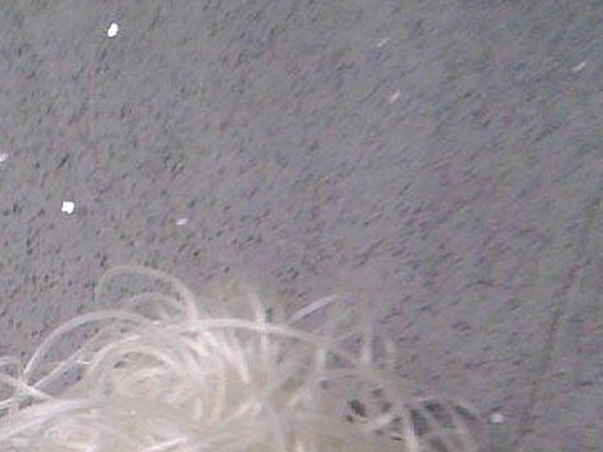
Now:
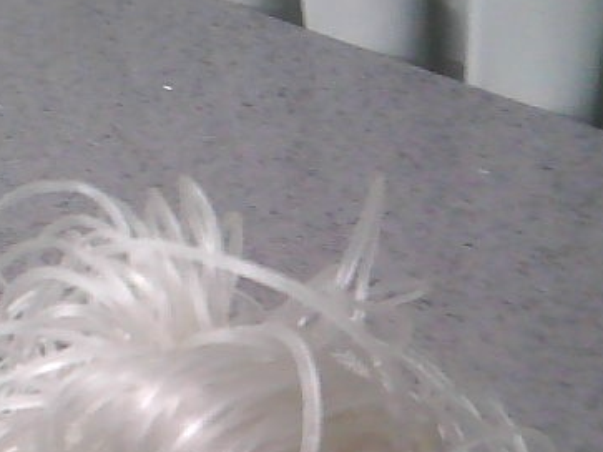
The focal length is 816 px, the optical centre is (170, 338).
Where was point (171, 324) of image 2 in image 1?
moved
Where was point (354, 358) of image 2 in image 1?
moved
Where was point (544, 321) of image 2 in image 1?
[36, 52]
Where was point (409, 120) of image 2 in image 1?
out of view
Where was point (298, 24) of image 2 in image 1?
out of view
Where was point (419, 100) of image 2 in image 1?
out of view
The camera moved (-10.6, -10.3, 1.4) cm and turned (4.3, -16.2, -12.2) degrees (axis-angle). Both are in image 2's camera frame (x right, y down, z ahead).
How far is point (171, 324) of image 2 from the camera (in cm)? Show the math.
In image 1: it moved, so can't triangulate
Depth by eye ≈ 13.8 cm
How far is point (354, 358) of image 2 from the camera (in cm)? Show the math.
In image 1: it moved, so can't triangulate
Depth by eye ≈ 14.6 cm
